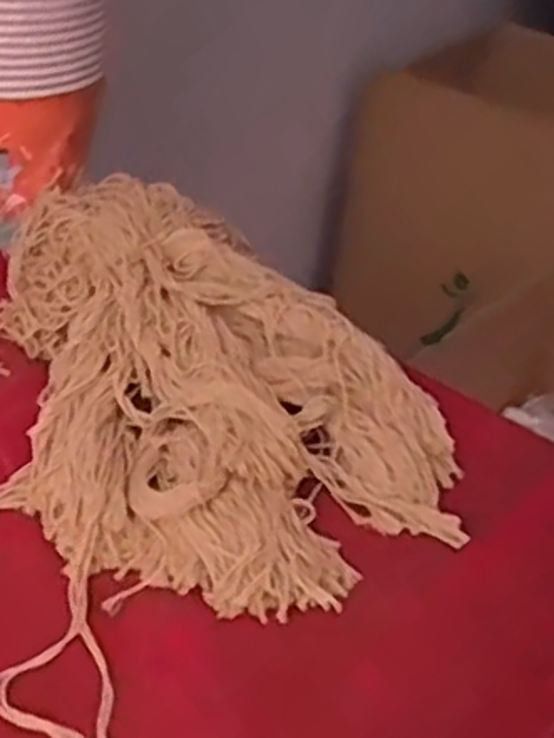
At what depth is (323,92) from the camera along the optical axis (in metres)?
1.66

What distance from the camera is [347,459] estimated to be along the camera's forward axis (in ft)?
1.90

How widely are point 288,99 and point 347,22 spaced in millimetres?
217

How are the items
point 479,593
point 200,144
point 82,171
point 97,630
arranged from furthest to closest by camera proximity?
point 200,144, point 82,171, point 479,593, point 97,630

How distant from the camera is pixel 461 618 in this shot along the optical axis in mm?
524

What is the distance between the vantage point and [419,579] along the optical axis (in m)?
0.53

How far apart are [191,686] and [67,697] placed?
0.187 feet

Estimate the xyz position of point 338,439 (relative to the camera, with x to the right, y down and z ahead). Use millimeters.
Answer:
(37, 42, 584)

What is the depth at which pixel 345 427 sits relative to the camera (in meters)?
0.58

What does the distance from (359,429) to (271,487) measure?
0.08 metres

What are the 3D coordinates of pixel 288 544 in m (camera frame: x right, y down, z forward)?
(0.006, 0.092, 0.507)

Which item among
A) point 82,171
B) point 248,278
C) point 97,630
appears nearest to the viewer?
point 97,630

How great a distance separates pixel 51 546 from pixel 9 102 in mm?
339

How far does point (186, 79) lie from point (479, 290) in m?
0.69

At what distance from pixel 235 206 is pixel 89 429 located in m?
1.48

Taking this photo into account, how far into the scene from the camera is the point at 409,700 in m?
0.48

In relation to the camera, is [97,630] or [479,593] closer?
[97,630]

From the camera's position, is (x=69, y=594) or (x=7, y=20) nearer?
(x=69, y=594)

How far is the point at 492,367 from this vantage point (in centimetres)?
186.8

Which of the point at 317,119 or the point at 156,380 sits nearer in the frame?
the point at 156,380

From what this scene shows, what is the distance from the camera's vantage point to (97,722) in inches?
17.05

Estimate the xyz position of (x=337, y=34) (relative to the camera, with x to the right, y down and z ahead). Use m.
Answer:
(0.099, -0.549, 1.565)

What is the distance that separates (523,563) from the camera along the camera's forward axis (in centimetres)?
57.0
